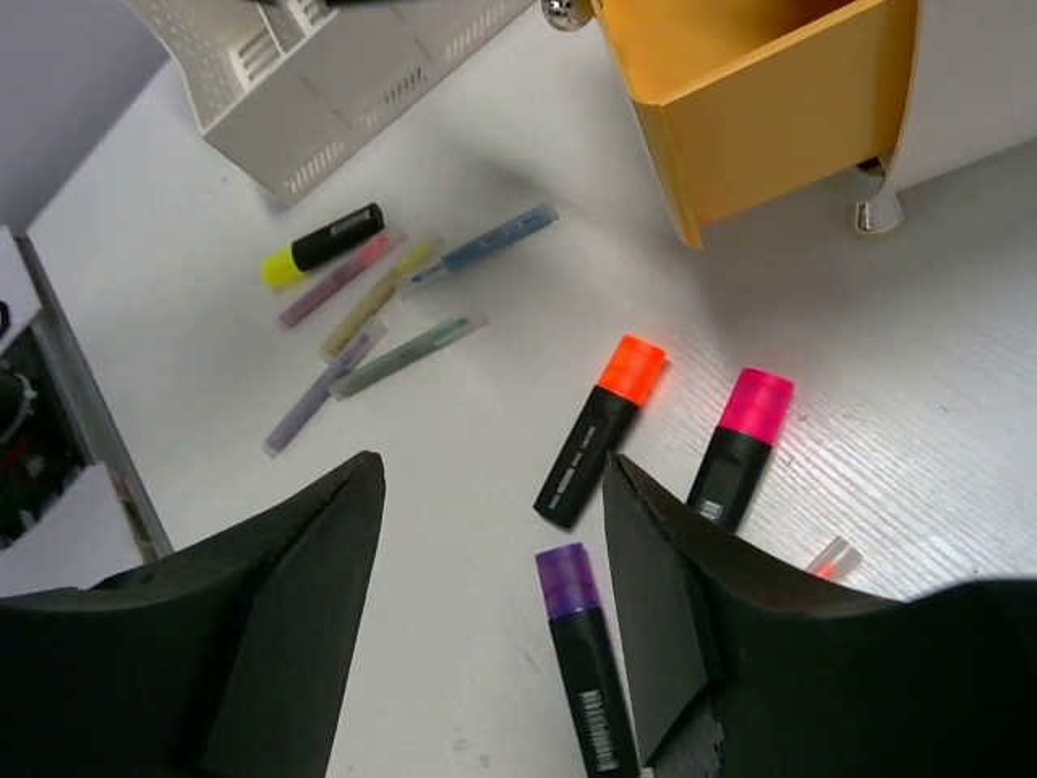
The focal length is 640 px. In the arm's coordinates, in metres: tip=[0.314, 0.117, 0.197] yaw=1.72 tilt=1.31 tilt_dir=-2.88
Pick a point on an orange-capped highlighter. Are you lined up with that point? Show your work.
Orange-capped highlighter: pixel (627, 380)
Where the gripper would land if lowered straight down: (660, 571)
Offset right in the image ≈ -0.006 m
Offset up in the image ≈ 0.094 m
Image right, in the arm's axes = (cos(yaw), sin(yaw)) = (cos(1.72), sin(1.72)) = (-0.149, 0.989)
Image up, in the arm's axes = (-sin(yaw), cos(yaw)) = (-0.989, -0.149)
Move = offset right × image right + offset up × image up = -0.006 × (-0.149, 0.989) + 0.094 × (-0.989, -0.149) = (-0.092, -0.020) m
Target = tip + move = (0.314, 0.117) + (-0.092, -0.020) = (0.222, 0.097) m
Distance to move = √((-0.092)² + (-0.020)²) = 0.094 m
Lined up (within 0.02 m)? 0.094 ≥ 0.02, so no
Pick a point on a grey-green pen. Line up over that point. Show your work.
Grey-green pen: pixel (456, 328)
Where the gripper would land if lowered straight down: (660, 571)
Offset right in the image ≈ -0.115 m
Offset up in the image ≈ 0.154 m
Image right, in the arm's axes = (cos(yaw), sin(yaw)) = (cos(1.72), sin(1.72)) = (-0.149, 0.989)
Image up, in the arm's axes = (-sin(yaw), cos(yaw)) = (-0.989, -0.149)
Move = offset right × image right + offset up × image up = -0.115 × (-0.149, 0.989) + 0.154 × (-0.989, -0.149) = (-0.135, -0.137) m
Target = tip + move = (0.314, 0.117) + (-0.135, -0.137) = (0.179, -0.020) m
Distance to move = √((-0.135)² + (-0.137)²) = 0.192 m
Already lined up (within 0.02 m)? 0.192 ≥ 0.02, so no
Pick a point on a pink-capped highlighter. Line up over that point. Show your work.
Pink-capped highlighter: pixel (742, 438)
Where the gripper would land if lowered straight down: (660, 571)
Offset right in the image ≈ 0.046 m
Offset up in the image ≈ 0.055 m
Image right, in the arm's axes = (cos(yaw), sin(yaw)) = (cos(1.72), sin(1.72)) = (-0.149, 0.989)
Image up, in the arm's axes = (-sin(yaw), cos(yaw)) = (-0.989, -0.149)
Move = offset right × image right + offset up × image up = 0.046 × (-0.149, 0.989) + 0.055 × (-0.989, -0.149) = (-0.061, 0.037) m
Target = tip + move = (0.314, 0.117) + (-0.061, 0.037) = (0.253, 0.154) m
Distance to move = √((-0.061)² + 0.037²) = 0.071 m
Already lined up (within 0.02 m)? 0.071 ≥ 0.02, so no
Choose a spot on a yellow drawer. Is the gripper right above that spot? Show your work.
Yellow drawer: pixel (762, 96)
Where the gripper would land if lowered straight down: (660, 571)
Offset right in the image ≈ 0.074 m
Offset up in the image ≈ 0.110 m
Image right, in the arm's axes = (cos(yaw), sin(yaw)) = (cos(1.72), sin(1.72)) = (-0.149, 0.989)
Image up, in the arm's axes = (-sin(yaw), cos(yaw)) = (-0.989, -0.149)
Move = offset right × image right + offset up × image up = 0.074 × (-0.149, 0.989) + 0.110 × (-0.989, -0.149) = (-0.120, 0.057) m
Target = tip + move = (0.314, 0.117) + (-0.120, 0.057) = (0.194, 0.174) m
Distance to move = √((-0.120)² + 0.057²) = 0.133 m
Lined up (within 0.02 m)? 0.133 ≥ 0.02, so no
